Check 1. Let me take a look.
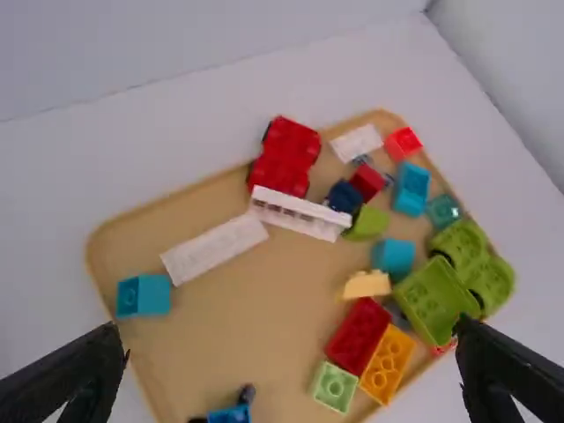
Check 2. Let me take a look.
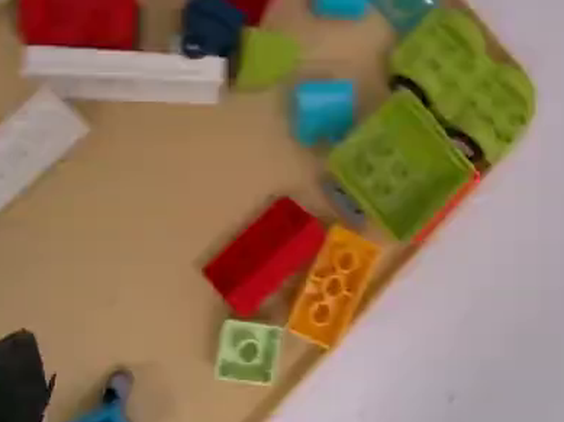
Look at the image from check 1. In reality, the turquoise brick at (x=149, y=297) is 0.04 m wide.
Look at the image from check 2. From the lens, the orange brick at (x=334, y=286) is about 0.32 m away.
